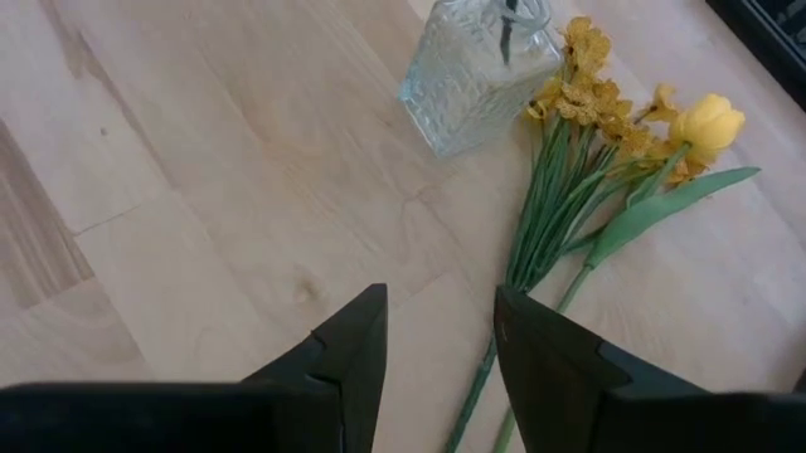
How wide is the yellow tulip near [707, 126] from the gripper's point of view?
Side to side, the width of the yellow tulip near [707, 126] is about 4 cm.
